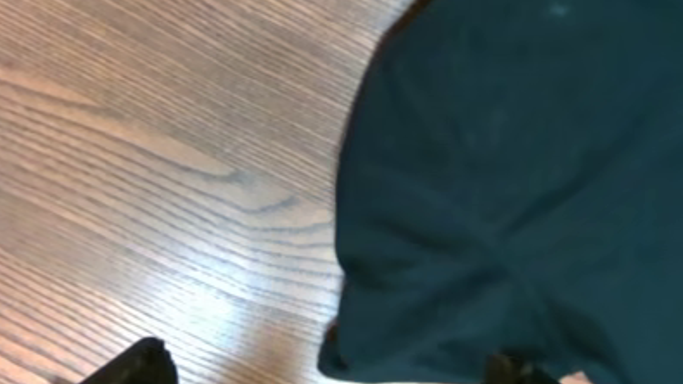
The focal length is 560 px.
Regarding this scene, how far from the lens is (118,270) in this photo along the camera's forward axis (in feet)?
1.213

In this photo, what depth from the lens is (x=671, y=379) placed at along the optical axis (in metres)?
0.376

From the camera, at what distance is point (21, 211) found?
362 millimetres

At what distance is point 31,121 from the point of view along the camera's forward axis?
34.6cm

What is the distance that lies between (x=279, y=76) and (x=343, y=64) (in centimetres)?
3.9

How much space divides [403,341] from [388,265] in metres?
0.051

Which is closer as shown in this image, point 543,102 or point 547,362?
point 543,102

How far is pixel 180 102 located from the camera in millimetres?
340

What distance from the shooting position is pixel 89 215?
36.1 cm

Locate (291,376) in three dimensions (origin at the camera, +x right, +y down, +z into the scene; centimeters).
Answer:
(-3.4, 12.5, 38.6)

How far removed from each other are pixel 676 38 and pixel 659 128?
0.052m

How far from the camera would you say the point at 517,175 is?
0.343 metres

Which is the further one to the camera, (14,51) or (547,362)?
(547,362)

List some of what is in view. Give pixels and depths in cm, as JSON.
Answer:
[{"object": "wooden table", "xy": [33, 116], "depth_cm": 34.5}]

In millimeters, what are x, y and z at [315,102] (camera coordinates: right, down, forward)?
(-16, -54, 337)

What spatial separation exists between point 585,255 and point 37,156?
1.154 feet

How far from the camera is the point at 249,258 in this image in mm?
365
